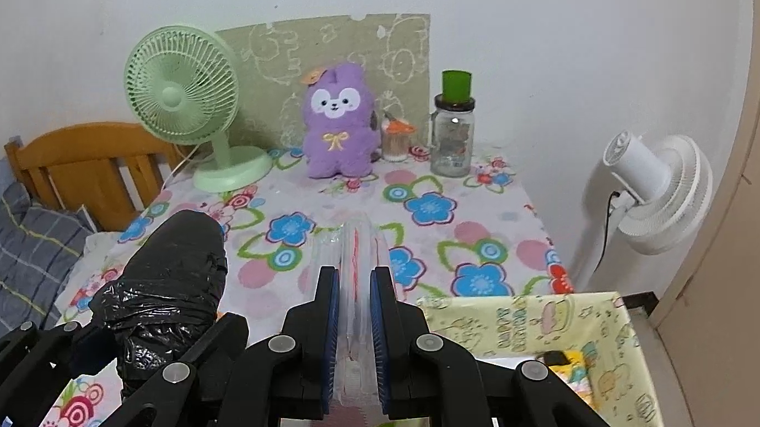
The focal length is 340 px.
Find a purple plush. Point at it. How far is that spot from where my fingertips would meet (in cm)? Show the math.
Where the fingertips would meet: pixel (354, 285), depth ≈ 12.9 cm
Purple plush: pixel (341, 141), depth ≈ 59.2 cm
Forward = object depth − fingertip depth = 59.2 − 12.9 = 46.3 cm
Right of the fingertips ≈ -2.0 cm
Down from the fingertips ≈ -12.5 cm
Distance = √(forward² + right² + down²) = √(46.3² + (-2.0)² + (-12.5)²) = 48.0 cm
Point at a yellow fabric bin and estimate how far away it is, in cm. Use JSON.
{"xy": [592, 323], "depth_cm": 23.9}
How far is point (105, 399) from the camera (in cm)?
24.9
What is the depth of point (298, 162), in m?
0.685
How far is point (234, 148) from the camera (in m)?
0.727
